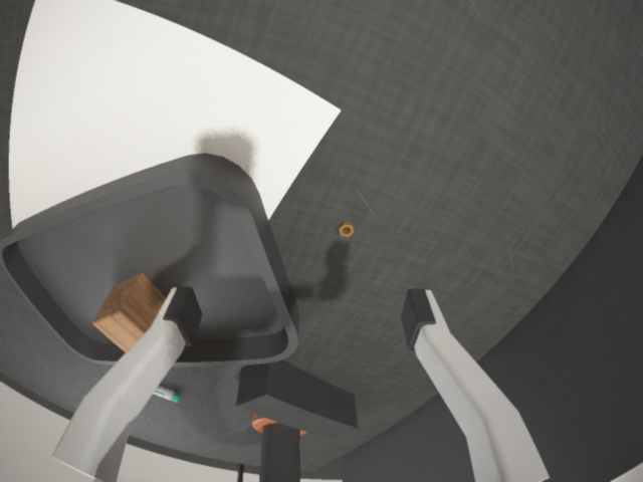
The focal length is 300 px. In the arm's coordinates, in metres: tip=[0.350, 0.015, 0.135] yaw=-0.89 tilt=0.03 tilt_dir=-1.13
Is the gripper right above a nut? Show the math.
Nut: pixel (346, 232)
Where the gripper would land: (302, 202)
Gap right in the image ≈ 0.030 m
Gap up in the image ≈ -0.023 m
Image right, in the arm's axes = (cos(yaw), sin(yaw)) = (cos(-0.89), sin(-0.89)) = (0.629, -0.777)
Image up, in the arm's axes = (-sin(yaw), cos(yaw)) = (0.777, 0.629)
Move = gap right × image right + gap up × image up = 0.030 × (0.629, -0.777) + (-0.023) × (0.777, 0.629) = (0.001, -0.038) m
Goal = tip + move = (0.350, 0.015) + (0.001, -0.038) = (0.351, -0.023) m
Length of the move = √(0.001² + (-0.038)²) = 0.038 m
Lined up (within 0.02 m)? 0.038 ≥ 0.02, so no
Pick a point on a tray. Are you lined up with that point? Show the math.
Tray: pixel (167, 255)
Where the gripper would land: (302, 202)
Gap right in the image ≈ -0.111 m
Gap up in the image ≈ -0.042 m
Image right, in the arm's axes = (cos(yaw), sin(yaw)) = (cos(-0.89), sin(-0.89)) = (0.629, -0.777)
Image up, in the arm's axes = (-sin(yaw), cos(yaw)) = (0.777, 0.629)
Move = gap right × image right + gap up × image up = -0.111 × (0.629, -0.777) + (-0.042) × (0.777, 0.629) = (-0.102, 0.060) m
Goal = tip + move = (0.350, 0.015) + (-0.102, 0.060) = (0.248, 0.075) m
Length of the move = √((-0.102)² + 0.060²) = 0.118 m
Lined up (within 0.02 m)? 0.118 ≥ 0.02, so no
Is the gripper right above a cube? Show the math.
Cube: pixel (129, 310)
Where the gripper would land: (302, 202)
Gap right in the image ≈ -0.140 m
Gap up in the image ≈ -0.066 m
Image right, in the arm's axes = (cos(yaw), sin(yaw)) = (cos(-0.89), sin(-0.89)) = (0.629, -0.777)
Image up, in the arm's axes = (-sin(yaw), cos(yaw)) = (0.777, 0.629)
Move = gap right × image right + gap up × image up = -0.140 × (0.629, -0.777) + (-0.066) × (0.777, 0.629) = (-0.139, 0.067) m
Goal = tip + move = (0.350, 0.015) + (-0.139, 0.067) = (0.211, 0.082) m
Length of the move = √((-0.139)² + 0.067²) = 0.154 m
Lined up (within 0.02 m)? 0.154 ≥ 0.02, so no
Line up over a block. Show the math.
Block: pixel (296, 399)
Where the gripper would land: (302, 202)
Gap right in the image ≈ -0.014 m
Gap up in the image ≈ -0.208 m
Image right, in the arm's axes = (cos(yaw), sin(yaw)) = (cos(-0.89), sin(-0.89)) = (0.629, -0.777)
Image up, in the arm's axes = (-sin(yaw), cos(yaw)) = (0.777, 0.629)
Move = gap right × image right + gap up × image up = -0.014 × (0.629, -0.777) + (-0.208) × (0.777, 0.629) = (-0.170, -0.120) m
Goal = tip + move = (0.350, 0.015) + (-0.170, -0.120) = (0.180, -0.105) m
Length of the move = √((-0.170)² + (-0.120)²) = 0.208 m
Lined up before moving (within 0.02 m)? 0.208 ≥ 0.02, so no
